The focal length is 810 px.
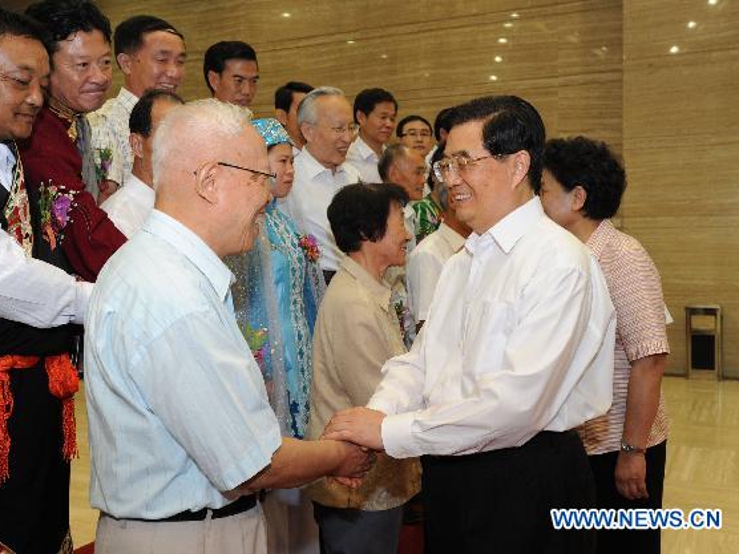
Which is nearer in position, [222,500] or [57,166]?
[222,500]

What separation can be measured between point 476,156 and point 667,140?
232 inches

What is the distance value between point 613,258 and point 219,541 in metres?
1.55

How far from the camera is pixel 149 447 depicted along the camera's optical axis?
1528 mm

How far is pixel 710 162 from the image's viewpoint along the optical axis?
721cm

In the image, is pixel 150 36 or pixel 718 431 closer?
pixel 150 36

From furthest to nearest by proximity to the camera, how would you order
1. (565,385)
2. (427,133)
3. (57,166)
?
(427,133) → (57,166) → (565,385)

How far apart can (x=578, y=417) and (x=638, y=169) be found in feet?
19.5

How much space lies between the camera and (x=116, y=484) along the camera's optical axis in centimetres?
156

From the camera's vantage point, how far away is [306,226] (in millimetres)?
4106

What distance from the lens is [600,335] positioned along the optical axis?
76.3 inches

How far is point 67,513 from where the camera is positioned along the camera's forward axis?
90.9 inches

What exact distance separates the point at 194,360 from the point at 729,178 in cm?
675

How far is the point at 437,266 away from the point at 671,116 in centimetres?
446

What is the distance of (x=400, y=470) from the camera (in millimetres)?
2831

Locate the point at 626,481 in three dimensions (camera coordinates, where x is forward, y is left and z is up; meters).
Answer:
(2.55, -0.81, -0.64)

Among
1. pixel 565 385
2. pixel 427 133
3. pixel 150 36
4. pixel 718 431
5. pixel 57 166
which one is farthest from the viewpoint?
pixel 427 133

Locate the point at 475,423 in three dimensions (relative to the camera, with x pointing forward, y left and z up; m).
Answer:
(1.80, -0.23, -0.32)

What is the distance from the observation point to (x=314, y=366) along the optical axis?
2893 millimetres

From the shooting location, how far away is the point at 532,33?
26.2 feet

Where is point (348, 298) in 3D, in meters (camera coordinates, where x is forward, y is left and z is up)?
(2.82, 0.07, -0.07)

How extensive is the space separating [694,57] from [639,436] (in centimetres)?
560

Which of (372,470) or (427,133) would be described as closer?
(372,470)
